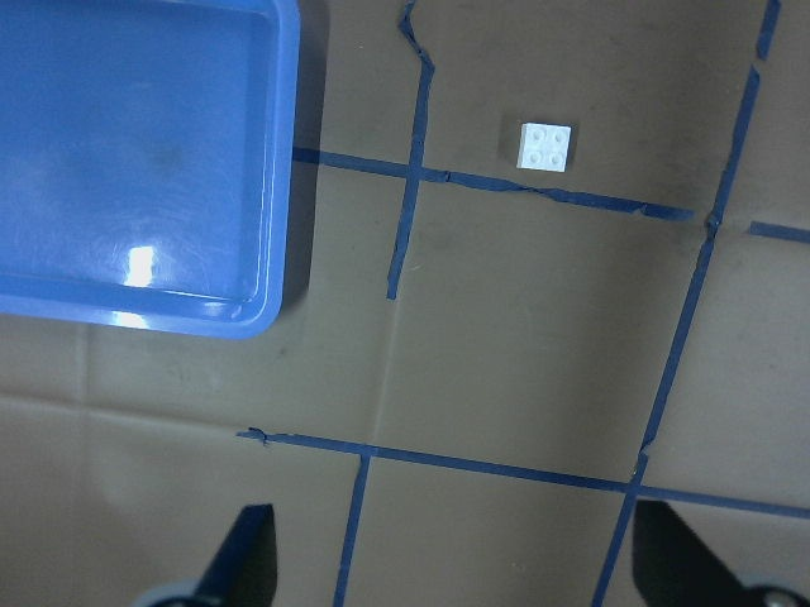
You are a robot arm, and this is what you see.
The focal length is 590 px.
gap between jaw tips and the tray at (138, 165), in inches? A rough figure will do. 16 inches.
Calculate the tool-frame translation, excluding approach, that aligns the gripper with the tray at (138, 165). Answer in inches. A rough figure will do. Left 9 inches, then up 5 inches.
